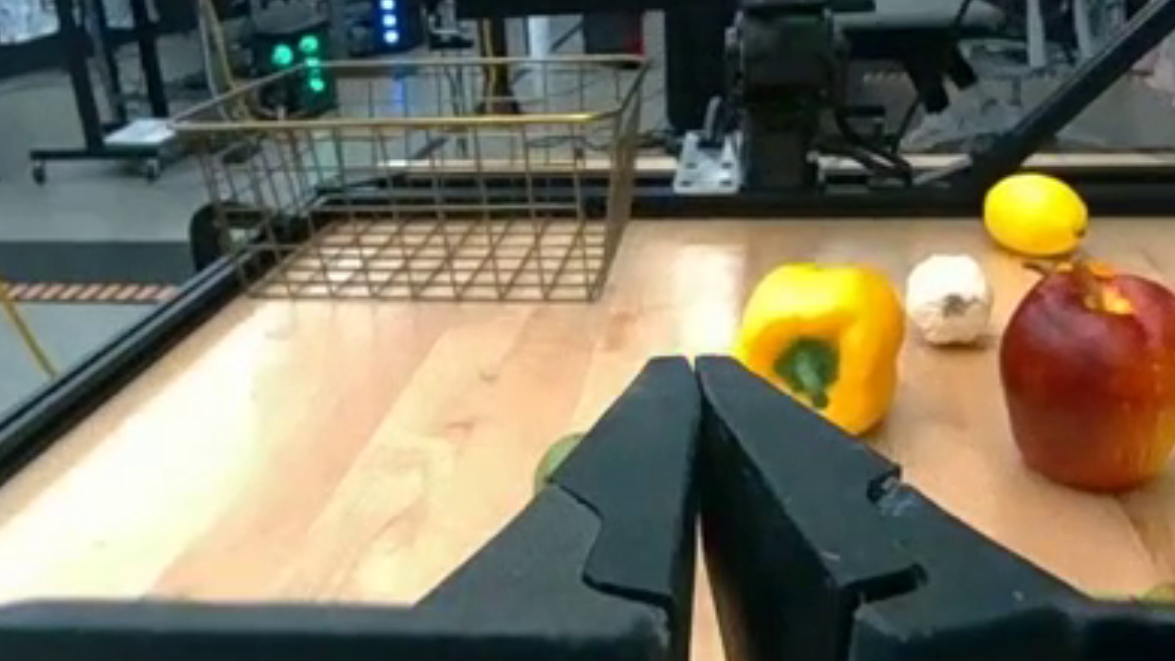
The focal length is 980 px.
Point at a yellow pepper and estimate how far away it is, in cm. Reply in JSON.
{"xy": [823, 330], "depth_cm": 42.5}
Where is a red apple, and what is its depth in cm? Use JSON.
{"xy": [1104, 360], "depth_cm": 36.6}
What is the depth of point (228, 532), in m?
0.404
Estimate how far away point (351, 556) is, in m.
0.387
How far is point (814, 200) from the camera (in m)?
0.741
